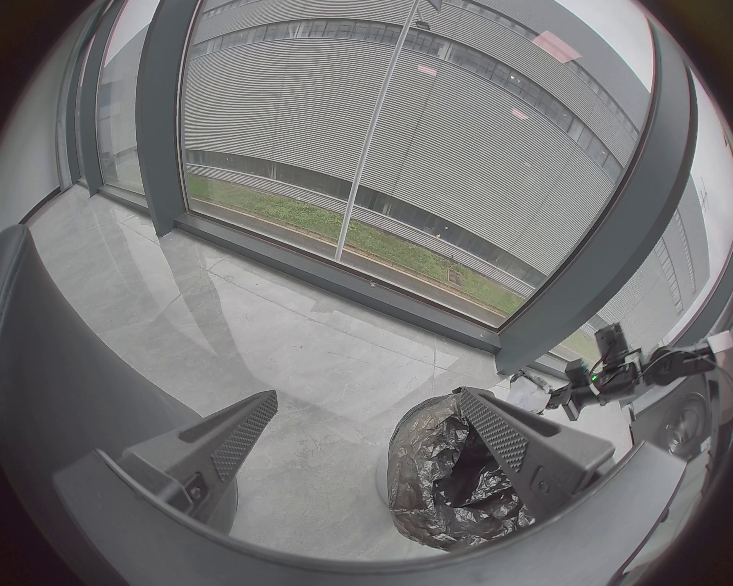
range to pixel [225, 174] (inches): 20
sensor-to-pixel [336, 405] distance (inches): 16
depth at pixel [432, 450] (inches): 7
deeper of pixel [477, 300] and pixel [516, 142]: pixel [477, 300]
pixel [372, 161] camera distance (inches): 17
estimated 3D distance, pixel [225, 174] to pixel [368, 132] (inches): 20
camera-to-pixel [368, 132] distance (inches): 15
